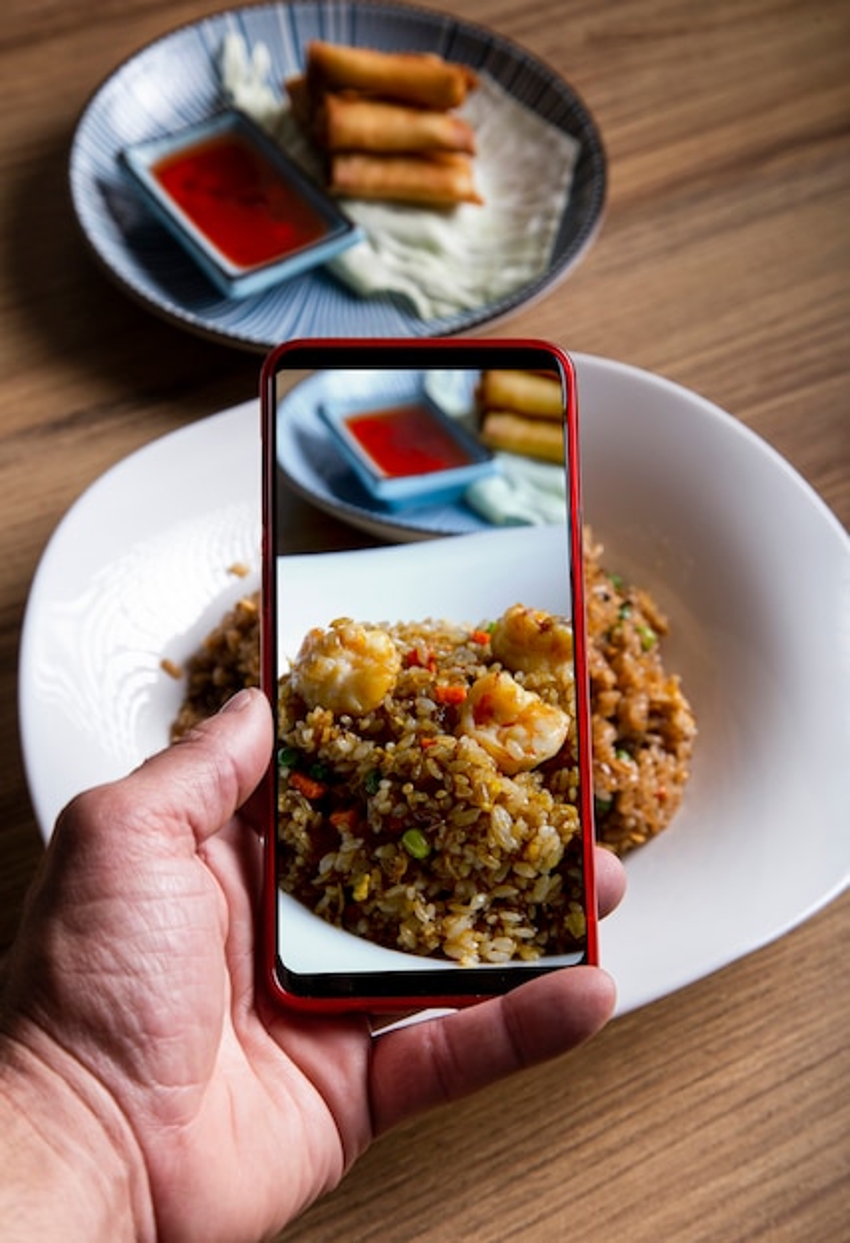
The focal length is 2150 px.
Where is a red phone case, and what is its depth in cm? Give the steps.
Location: (437, 981)
Edge pixels: (414, 1005), (420, 344)
Size in the image = sqrt((420 - 414)^2 + (1005 - 344)^2) = 661 px
True size ≈ 16.3 cm
Depth = focal length * true size / size in the image = 2150 * 16.3 / 661 = 53.0 cm
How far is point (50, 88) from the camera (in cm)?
84.7
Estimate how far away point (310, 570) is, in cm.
55.4
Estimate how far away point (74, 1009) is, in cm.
51.5
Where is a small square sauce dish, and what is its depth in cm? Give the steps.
Location: (239, 203)
Edge pixels: (136, 143), (330, 259)
Size in the image = sqrt((330 - 136)^2 + (259 - 143)^2) = 226 px
True size ≈ 8.3 cm
Depth = focal length * true size / size in the image = 2150 * 8.3 / 226 = 79.0 cm
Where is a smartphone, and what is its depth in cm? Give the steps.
Location: (424, 678)
Edge pixels: (424, 344), (424, 1005)
Size in the image = 1005 - 344 = 661 px
True size ≈ 16.6 cm
Depth = focal length * true size / size in the image = 2150 * 16.6 / 661 = 54.0 cm
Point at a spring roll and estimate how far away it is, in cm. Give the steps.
Location: (390, 74)
Edge pixels: (308, 62), (473, 86)
Size in the image = sqrt((473 - 308)^2 + (86 - 62)^2) = 167 px
True size ≈ 6.3 cm
Depth = focal length * true size / size in the image = 2150 * 6.3 / 167 = 81.1 cm
